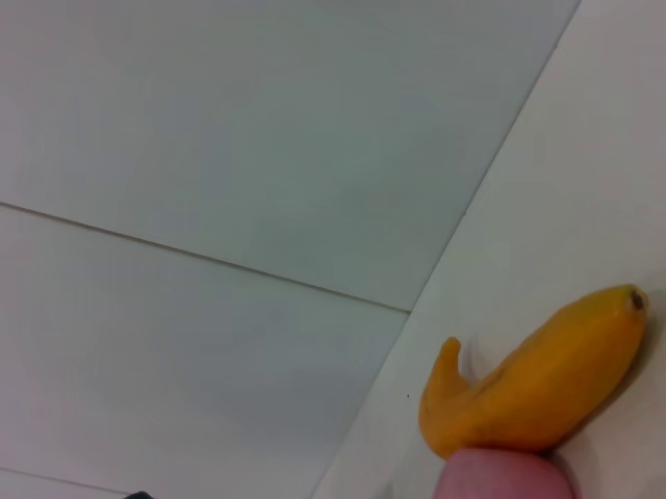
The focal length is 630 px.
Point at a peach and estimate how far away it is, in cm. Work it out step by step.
Pixel: (506, 476)
Endpoints: (440, 474), (562, 474)
Apparent size = 562 - 440 = 122 px
Physical size ~ 5.3 cm
Depth = focal length * physical size / apparent size = 630 * 5.3 / 122 = 27.4 cm
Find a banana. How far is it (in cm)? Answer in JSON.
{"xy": [541, 374], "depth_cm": 26.2}
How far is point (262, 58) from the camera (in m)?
0.42
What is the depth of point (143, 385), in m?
0.63
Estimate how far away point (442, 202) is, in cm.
48.5
